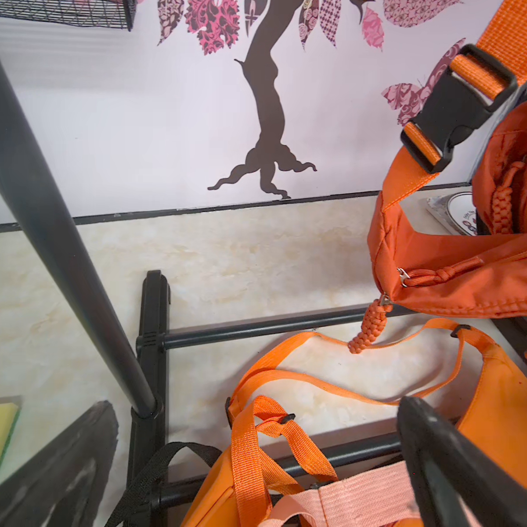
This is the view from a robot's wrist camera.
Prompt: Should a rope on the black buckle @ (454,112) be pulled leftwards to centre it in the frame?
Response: yes

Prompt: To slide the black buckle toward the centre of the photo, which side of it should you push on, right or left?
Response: right

